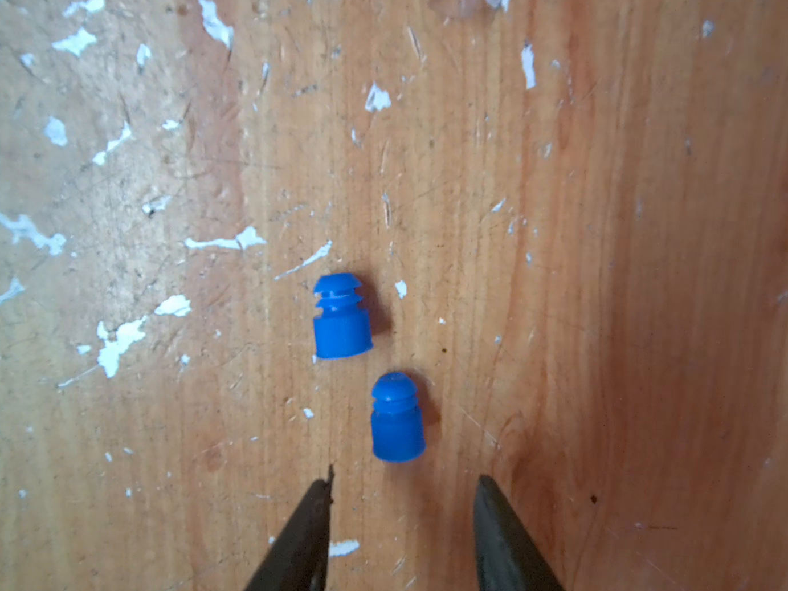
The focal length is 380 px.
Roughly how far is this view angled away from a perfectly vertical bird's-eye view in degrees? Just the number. 14
